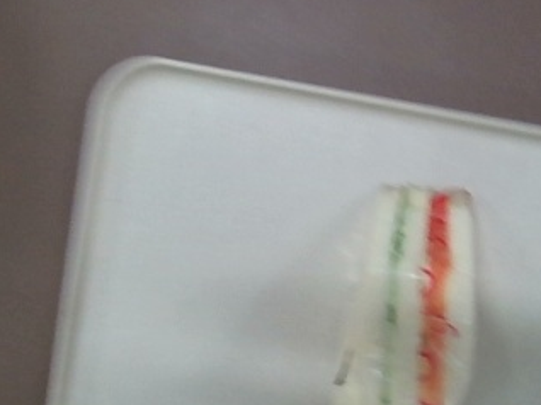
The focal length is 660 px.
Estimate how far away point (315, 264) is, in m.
0.362
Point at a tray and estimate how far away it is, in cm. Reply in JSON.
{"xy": [205, 308], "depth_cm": 36.8}
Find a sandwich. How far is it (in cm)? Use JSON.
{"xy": [404, 325], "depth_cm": 30.4}
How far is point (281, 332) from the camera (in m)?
0.366
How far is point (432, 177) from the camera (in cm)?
35.4
